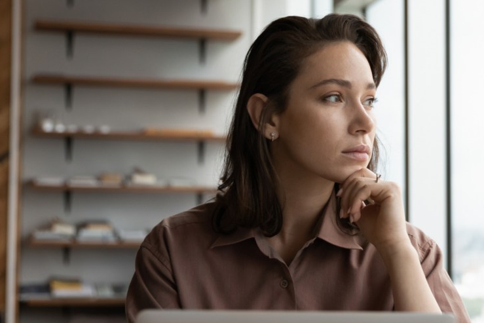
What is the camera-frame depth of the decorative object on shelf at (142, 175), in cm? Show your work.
Opposite edges: (128, 176), (158, 181)
Actual size across the view ≈ 19.5 cm
Apparent size = √((158 − 128)² + (181 − 176)²) = 30 px
Focal length ≈ 840 px
Distance from the camera = focal length × actual size / apparent size = 840 × 19.5 / 30 = 546.0 cm
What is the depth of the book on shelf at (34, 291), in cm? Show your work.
Opposite edges: (18, 292), (50, 289)
Actual size across the view ≈ 20.2 cm
Apparent size = √((50 − 18)² + (292 − 289)²) = 32 px
Distance from the camera = focal length × actual size / apparent size = 840 × 20.2 / 32 = 530.2 cm
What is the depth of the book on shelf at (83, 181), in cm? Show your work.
Opposite edges: (68, 180), (98, 182)
Actual size across the view ≈ 19.4 cm
Apparent size = √((98 − 68)² + (182 − 180)²) = 30 px
Distance from the camera = focal length × actual size / apparent size = 840 × 19.4 / 30 = 543.2 cm
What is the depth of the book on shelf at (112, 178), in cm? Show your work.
Opposite edges: (97, 178), (123, 180)
Actual size across the view ≈ 16.6 cm
Apparent size = √((123 − 97)² + (180 − 178)²) = 26 px
Distance from the camera = focal length × actual size / apparent size = 840 × 16.6 / 26 = 536.3 cm
